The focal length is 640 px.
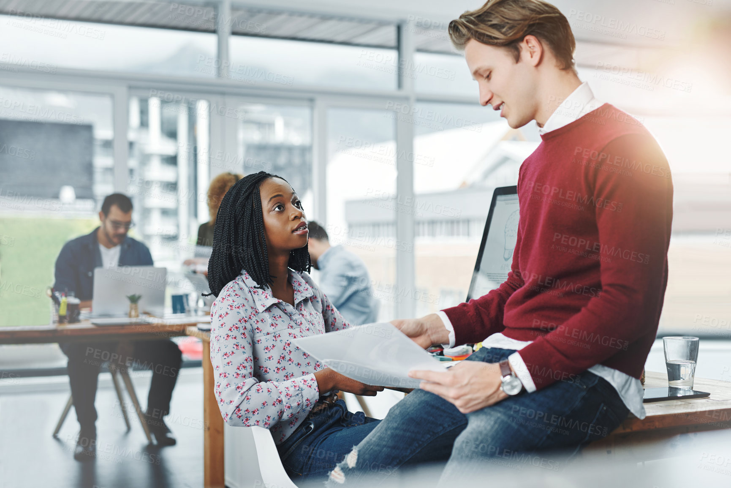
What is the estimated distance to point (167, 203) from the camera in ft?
16.3

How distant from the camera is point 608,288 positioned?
94 cm

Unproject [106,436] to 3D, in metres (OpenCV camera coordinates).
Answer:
(-1.51, 1.12, 3.73)

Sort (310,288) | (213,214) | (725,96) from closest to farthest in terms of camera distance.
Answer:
1. (310,288)
2. (213,214)
3. (725,96)

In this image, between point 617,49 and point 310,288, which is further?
point 617,49

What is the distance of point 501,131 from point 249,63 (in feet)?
8.12

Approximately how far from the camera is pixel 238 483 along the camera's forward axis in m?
2.81

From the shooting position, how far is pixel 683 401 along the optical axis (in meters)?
1.38

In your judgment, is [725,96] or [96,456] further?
[725,96]

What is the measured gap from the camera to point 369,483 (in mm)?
1162

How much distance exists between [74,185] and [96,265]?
0.85 meters

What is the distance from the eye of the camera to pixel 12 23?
15.2 ft

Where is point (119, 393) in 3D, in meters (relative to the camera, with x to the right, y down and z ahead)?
(-1.52, 0.92, 3.94)

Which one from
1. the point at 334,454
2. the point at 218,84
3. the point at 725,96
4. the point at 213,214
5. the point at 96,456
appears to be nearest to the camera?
the point at 334,454

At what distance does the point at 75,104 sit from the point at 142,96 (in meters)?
0.48

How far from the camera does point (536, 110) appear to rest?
111cm

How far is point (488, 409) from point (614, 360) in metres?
0.21

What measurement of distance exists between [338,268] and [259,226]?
1818mm

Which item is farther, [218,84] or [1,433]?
[218,84]

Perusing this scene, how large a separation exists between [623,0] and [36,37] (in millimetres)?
4931

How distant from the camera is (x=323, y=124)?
5582 millimetres

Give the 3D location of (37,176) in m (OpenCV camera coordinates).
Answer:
(-2.37, -0.49, 4.62)

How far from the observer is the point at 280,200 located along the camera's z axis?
180cm
